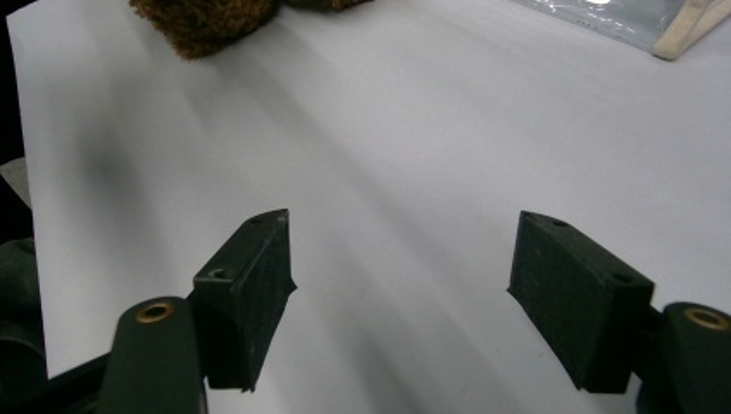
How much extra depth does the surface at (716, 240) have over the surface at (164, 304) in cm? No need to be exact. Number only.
6
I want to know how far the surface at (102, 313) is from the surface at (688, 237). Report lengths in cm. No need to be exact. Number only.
23
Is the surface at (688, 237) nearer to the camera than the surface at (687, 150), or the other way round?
surface at (688, 237)
